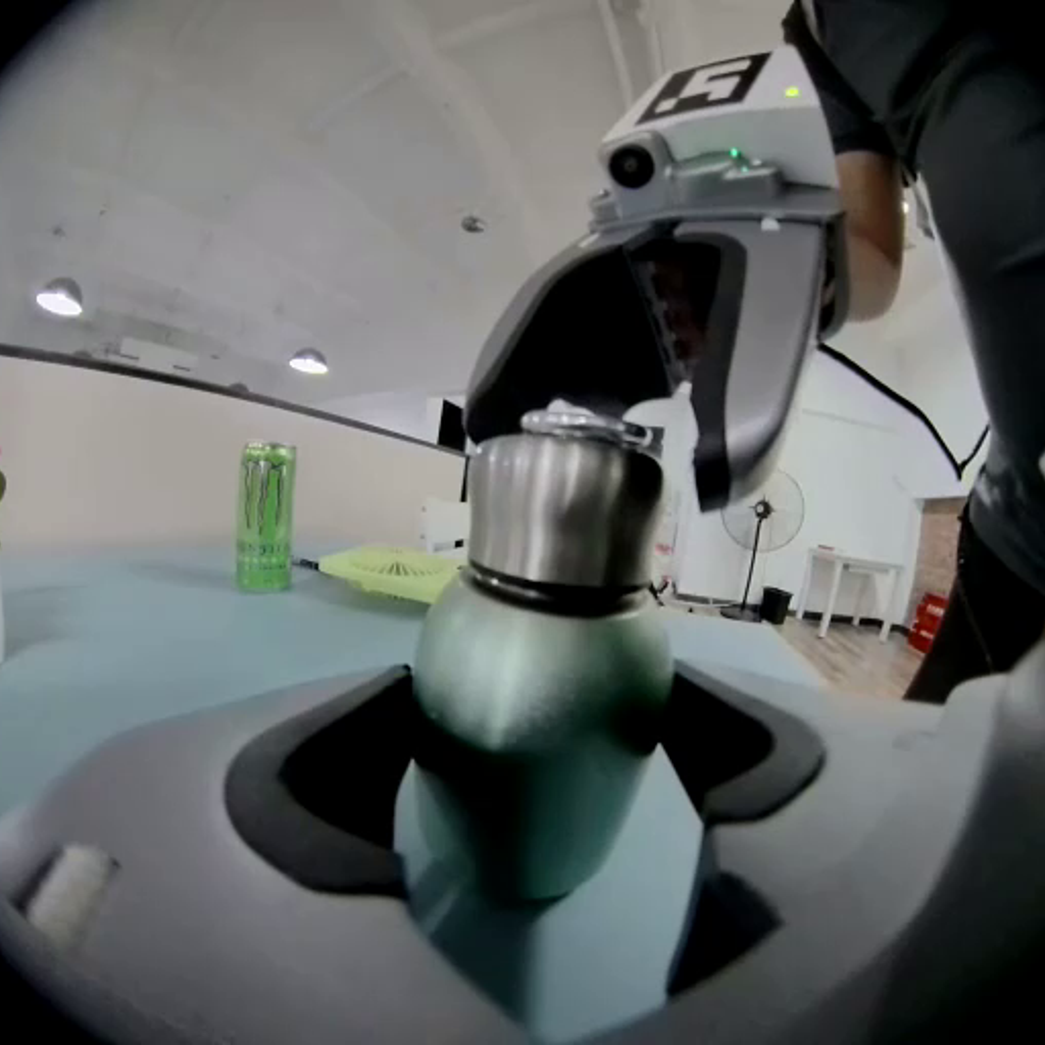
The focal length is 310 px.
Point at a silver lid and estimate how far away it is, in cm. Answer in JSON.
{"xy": [562, 494], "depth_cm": 7.5}
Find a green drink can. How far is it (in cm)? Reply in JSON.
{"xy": [264, 527], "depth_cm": 25.2}
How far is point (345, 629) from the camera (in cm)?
22.9
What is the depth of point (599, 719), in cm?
7.4
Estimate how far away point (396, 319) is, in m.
4.078
